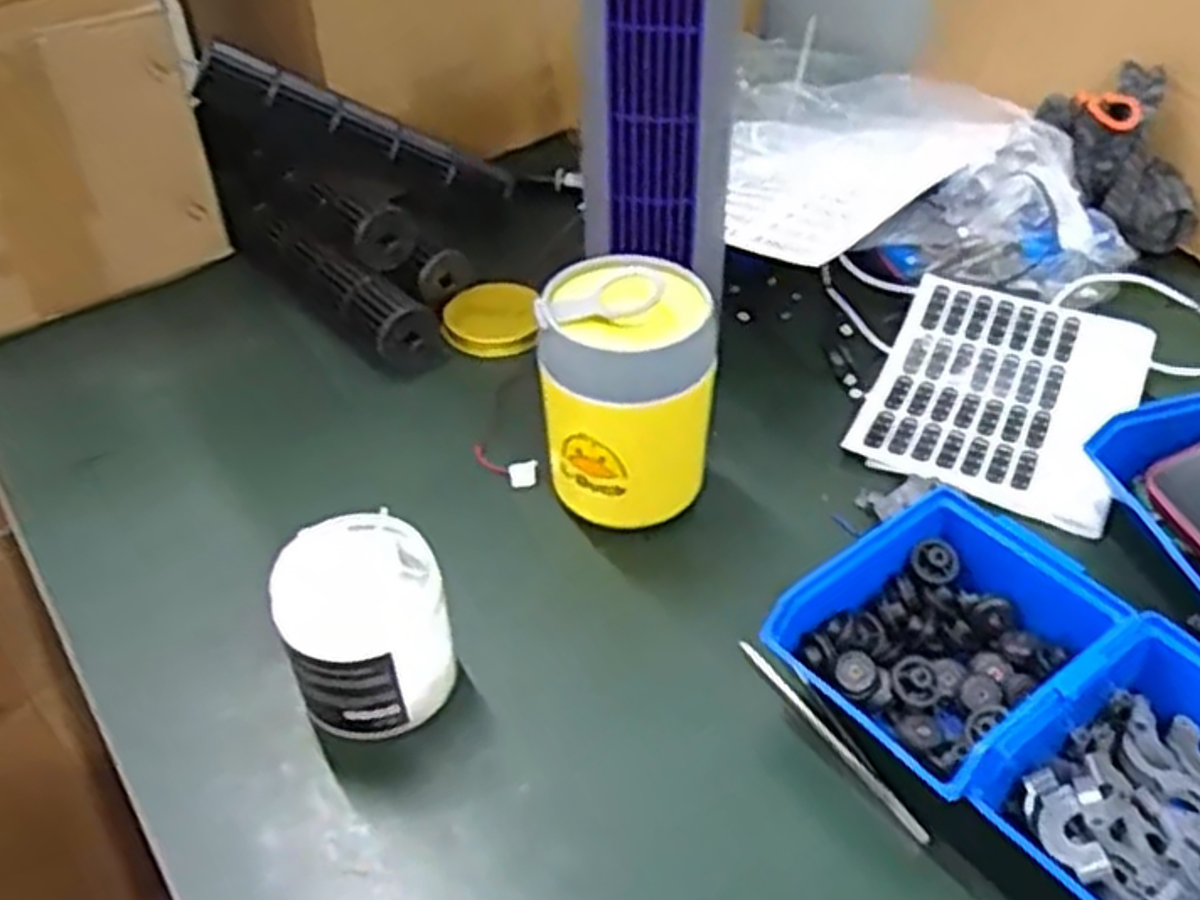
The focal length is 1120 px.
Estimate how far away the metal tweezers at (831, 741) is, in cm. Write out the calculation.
Edge pixels: (740, 641), (930, 845)
Physical size across the line of sight ≈ 13.5 cm
Apparent size = √((930 - 740)² + (845 - 641)²) = 279 px
Distance from the camera = focal length · physical size / apparent size = 1120 · 13.5 / 279 = 54.2 cm
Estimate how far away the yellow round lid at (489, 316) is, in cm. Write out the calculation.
Edge pixels: (441, 321), (537, 321)
Physical size across the line of sight ≈ 6.7 cm
Apparent size = 537 - 441 = 96 px
Distance from the camera = focal length · physical size / apparent size = 1120 · 6.7 / 96 = 78.2 cm
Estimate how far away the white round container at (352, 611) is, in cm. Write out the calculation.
Edge pixels: (363, 512), (363, 742)
Physical size across the line of sight ≈ 10.9 cm
Apparent size = 742 - 512 = 230 px
Distance from the camera = focal length · physical size / apparent size = 1120 · 10.9 / 230 = 53.1 cm
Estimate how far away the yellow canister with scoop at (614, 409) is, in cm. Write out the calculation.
Edge pixels: (625, 255), (625, 532)
Physical size across the line of sight ≈ 15.4 cm
Apparent size = 532 - 255 = 277 px
Distance from the camera = focal length · physical size / apparent size = 1120 · 15.4 / 277 = 62.3 cm
